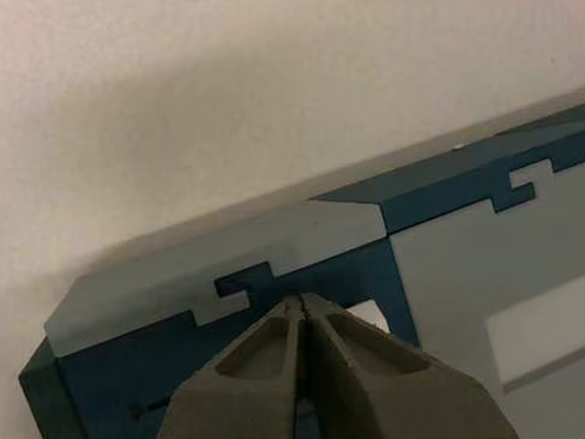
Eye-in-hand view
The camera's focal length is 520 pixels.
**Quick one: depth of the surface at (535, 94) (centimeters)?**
Roughly 27.2 centimeters from the viewpoint.

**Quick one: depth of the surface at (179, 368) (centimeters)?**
Roughly 14.2 centimeters from the viewpoint.

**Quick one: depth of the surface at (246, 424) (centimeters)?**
Roughly 7.4 centimeters from the viewpoint.

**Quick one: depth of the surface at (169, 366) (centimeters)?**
Roughly 14.1 centimeters from the viewpoint.

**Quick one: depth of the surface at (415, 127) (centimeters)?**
Roughly 25.5 centimeters from the viewpoint.

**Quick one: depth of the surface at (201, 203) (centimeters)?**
Roughly 22.8 centimeters from the viewpoint.

